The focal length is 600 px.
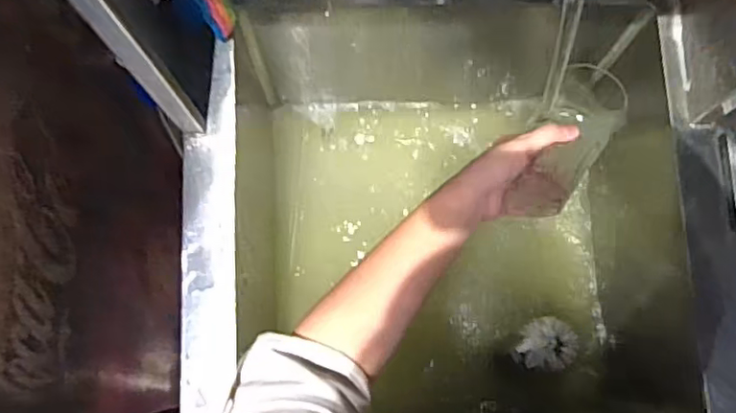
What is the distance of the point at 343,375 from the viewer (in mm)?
406

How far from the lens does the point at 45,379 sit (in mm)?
559

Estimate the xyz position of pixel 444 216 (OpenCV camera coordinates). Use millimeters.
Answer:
(65, 9, 489)

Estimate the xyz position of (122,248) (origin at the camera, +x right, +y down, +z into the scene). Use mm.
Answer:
(-293, 54, 750)

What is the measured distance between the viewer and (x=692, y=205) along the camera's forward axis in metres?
0.584

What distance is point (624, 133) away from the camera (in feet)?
2.382

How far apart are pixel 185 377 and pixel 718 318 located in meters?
0.517

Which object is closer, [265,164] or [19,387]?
[19,387]

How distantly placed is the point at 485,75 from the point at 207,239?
0.494m

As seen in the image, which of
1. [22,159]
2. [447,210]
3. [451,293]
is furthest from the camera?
[451,293]

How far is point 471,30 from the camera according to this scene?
2.843 feet

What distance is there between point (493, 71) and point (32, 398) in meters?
0.690

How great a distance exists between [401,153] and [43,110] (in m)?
0.446

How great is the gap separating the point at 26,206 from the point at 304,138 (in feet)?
1.309

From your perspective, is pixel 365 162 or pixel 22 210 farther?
pixel 365 162

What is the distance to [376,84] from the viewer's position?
91.9 centimetres

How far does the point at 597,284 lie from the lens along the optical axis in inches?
32.25

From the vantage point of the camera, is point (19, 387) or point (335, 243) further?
point (335, 243)

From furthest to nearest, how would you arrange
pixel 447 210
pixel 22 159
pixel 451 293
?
pixel 451 293 → pixel 22 159 → pixel 447 210

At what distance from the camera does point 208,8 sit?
0.581 metres

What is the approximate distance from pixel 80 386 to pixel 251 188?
331 millimetres

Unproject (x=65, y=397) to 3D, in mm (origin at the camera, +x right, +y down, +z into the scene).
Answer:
(-289, 186, 590)

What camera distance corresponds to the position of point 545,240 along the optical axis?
2.720 ft
